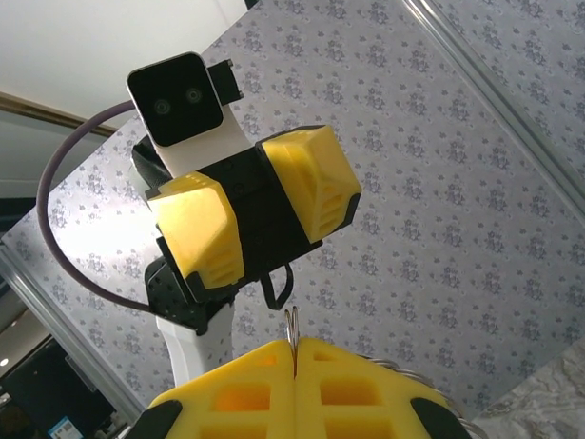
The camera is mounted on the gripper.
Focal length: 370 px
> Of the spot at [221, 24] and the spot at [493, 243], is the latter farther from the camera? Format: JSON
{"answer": false}
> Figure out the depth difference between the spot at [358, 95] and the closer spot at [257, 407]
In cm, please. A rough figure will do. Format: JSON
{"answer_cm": 70}
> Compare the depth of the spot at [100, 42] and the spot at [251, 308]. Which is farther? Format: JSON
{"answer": "spot at [100, 42]"}
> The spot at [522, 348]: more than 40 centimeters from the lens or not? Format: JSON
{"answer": true}
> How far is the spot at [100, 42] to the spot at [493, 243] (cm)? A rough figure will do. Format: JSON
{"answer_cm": 227}
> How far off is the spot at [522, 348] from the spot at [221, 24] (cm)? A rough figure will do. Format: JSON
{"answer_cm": 282}
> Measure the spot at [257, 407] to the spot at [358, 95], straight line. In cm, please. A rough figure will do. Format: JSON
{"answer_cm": 78}
